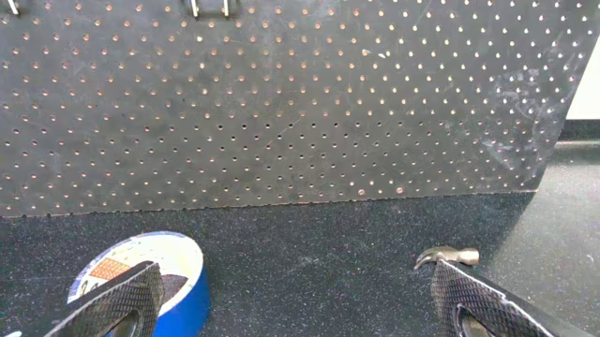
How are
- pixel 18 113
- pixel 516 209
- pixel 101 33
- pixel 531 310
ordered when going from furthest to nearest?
pixel 516 209 > pixel 18 113 > pixel 101 33 > pixel 531 310

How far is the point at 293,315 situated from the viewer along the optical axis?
0.836 feet

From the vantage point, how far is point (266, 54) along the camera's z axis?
1.011 feet

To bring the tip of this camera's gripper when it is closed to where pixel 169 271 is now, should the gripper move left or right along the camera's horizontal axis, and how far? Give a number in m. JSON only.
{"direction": "left", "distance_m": 0.121}

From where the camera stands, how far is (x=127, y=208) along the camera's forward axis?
14.64 inches

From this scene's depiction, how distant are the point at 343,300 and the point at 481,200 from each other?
0.837 ft

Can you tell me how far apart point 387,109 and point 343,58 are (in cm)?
7.8

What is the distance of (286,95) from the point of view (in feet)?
1.081

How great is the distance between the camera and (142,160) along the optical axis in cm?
34.7

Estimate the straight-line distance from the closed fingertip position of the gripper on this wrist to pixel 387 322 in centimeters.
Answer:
19.3

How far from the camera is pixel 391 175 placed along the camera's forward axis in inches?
15.30

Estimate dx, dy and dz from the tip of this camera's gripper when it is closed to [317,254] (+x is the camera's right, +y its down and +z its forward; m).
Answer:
(0.020, 0.055, 0.218)

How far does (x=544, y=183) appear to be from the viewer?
0.446 metres

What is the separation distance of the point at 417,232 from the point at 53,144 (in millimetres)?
411

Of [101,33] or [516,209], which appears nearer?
[101,33]

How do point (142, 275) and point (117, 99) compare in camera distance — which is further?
point (117, 99)

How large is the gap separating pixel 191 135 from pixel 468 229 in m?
0.332

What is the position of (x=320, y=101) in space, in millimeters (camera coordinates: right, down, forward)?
(24, -77, 336)

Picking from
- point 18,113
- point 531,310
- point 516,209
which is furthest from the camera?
point 516,209

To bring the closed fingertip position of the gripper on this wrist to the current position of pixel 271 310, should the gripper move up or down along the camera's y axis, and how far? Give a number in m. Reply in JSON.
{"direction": "down", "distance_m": 0.087}

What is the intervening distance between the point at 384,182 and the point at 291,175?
121 mm

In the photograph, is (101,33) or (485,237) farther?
(485,237)

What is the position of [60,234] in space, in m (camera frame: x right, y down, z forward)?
(-0.265, 0.070, 0.340)

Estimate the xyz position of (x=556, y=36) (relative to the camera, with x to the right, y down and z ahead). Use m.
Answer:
(0.281, -0.148, 0.331)

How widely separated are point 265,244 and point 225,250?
4.2 cm

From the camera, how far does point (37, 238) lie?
333mm

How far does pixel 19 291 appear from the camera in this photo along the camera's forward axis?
10.79 inches
